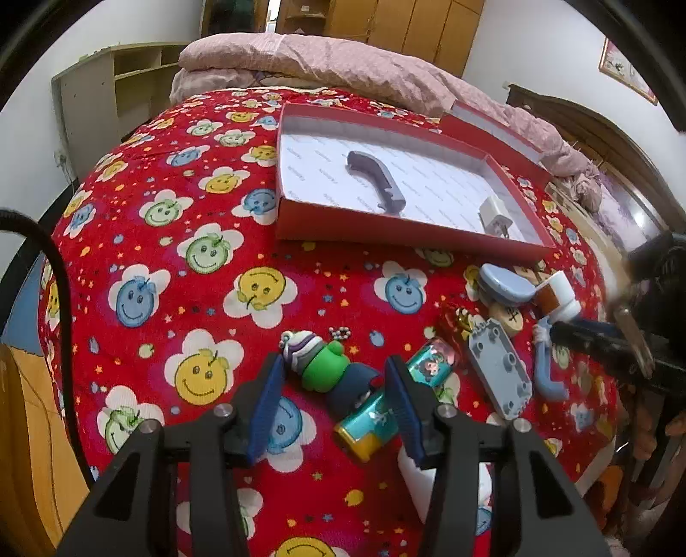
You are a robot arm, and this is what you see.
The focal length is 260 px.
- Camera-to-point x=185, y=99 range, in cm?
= 54
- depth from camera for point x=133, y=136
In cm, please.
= 24
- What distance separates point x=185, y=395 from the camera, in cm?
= 10
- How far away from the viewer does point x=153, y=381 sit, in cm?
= 10
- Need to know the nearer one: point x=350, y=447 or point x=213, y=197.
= point x=350, y=447
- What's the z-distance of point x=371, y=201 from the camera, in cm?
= 20
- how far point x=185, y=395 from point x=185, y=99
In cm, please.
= 85
